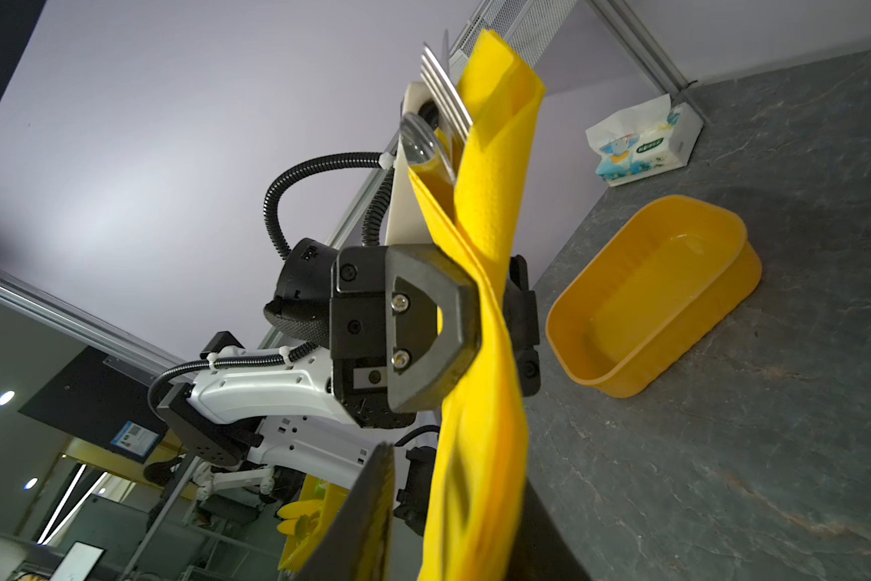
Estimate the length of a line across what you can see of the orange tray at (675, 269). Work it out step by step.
Physical size ≈ 16.3 cm
Edges: (606, 244), (695, 342)
Size in pixels = √((695 - 606)² + (342 - 244)²) = 132 px
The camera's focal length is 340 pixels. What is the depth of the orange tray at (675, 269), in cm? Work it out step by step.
Depth = focal length · physical size / size in pixels = 340 · 16.3 / 132 = 42.0 cm
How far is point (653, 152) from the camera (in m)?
0.539
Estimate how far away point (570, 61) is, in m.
0.660
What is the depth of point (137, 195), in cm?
60.3
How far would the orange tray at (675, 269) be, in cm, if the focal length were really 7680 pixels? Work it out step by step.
Depth = focal length · physical size / size in pixels = 7680 · 16.3 / 132 = 948.4 cm
